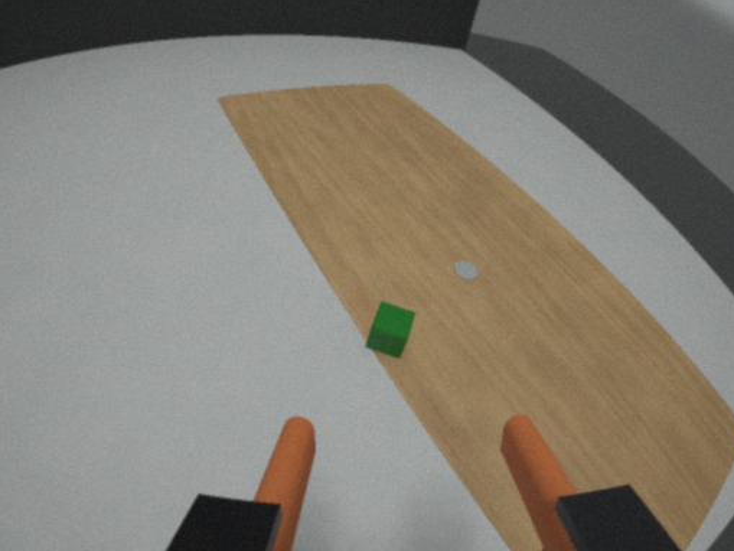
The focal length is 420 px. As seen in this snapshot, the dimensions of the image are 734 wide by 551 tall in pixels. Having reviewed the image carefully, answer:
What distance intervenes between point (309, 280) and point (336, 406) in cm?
10.4

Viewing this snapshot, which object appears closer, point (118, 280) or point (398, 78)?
point (118, 280)

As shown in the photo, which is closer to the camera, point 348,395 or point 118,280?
point 348,395

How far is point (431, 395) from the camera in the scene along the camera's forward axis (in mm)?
263

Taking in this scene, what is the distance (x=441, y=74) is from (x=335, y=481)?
2.411 ft

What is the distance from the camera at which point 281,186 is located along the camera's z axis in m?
0.39

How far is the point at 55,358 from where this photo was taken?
0.23m

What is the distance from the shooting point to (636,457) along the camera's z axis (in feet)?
0.81

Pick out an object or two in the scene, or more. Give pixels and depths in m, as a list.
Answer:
- coin (466, 270): 0.350 m
- cube (390, 329): 0.264 m

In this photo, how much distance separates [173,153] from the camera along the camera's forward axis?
15.85 inches

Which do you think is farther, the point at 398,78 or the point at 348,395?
the point at 398,78

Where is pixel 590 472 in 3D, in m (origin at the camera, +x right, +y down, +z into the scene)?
(0.151, 0.135, 0.236)

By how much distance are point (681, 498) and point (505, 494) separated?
15.8cm

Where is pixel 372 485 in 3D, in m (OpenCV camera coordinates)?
(0.003, 0.118, 0.216)

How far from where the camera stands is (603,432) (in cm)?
25.9

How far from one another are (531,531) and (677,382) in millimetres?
216

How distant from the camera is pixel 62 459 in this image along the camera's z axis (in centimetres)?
18.4

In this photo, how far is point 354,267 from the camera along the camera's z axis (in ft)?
1.09
